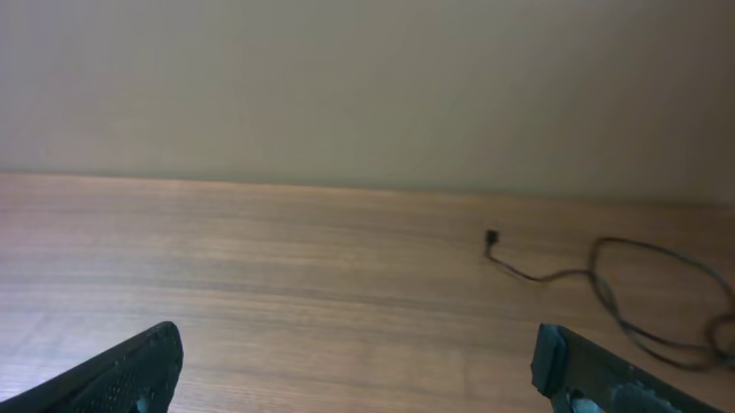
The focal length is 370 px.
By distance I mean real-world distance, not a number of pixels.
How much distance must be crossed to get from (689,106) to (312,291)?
0.583m

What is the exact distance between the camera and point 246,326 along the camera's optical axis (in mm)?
424

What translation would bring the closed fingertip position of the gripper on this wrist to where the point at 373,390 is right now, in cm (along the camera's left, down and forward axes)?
(-1.0, 14.8, 27.2)

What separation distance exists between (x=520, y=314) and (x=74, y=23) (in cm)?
70.7

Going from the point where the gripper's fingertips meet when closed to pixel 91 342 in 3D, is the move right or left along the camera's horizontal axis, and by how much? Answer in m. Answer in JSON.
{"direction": "left", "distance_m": 0.300}

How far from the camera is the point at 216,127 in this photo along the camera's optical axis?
0.599 metres

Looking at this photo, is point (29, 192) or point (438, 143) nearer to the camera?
point (438, 143)

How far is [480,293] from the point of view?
0.463 meters

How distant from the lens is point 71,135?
627mm

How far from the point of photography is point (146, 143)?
62.7 centimetres

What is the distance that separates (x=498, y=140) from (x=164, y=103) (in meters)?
0.524

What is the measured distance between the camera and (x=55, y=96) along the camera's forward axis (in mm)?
586

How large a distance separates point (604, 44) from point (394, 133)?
301mm

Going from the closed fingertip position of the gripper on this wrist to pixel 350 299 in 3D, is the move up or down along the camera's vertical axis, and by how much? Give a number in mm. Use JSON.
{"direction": "down", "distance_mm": 80}

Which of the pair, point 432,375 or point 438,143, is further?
point 438,143

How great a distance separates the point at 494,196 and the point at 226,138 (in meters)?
0.452

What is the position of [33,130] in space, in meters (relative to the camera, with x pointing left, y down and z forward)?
(0.560, -0.129, 0.626)

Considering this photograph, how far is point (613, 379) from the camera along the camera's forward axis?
0.225 feet

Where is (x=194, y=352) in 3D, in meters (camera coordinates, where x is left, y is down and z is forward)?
(0.181, 0.158, 0.397)

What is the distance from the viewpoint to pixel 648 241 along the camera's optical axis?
53.5 centimetres

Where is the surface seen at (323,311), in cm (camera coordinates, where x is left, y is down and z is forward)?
(4.8, 12.5, 44.0)

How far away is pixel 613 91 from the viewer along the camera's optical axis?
517 millimetres

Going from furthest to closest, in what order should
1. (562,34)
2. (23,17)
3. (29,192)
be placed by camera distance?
(29,192) → (23,17) → (562,34)

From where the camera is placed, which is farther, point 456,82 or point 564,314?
point 456,82

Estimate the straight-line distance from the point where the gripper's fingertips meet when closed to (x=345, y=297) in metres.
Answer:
0.369

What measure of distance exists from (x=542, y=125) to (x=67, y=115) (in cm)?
75.7

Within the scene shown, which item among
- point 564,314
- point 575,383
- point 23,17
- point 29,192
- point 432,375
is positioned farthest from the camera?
point 29,192
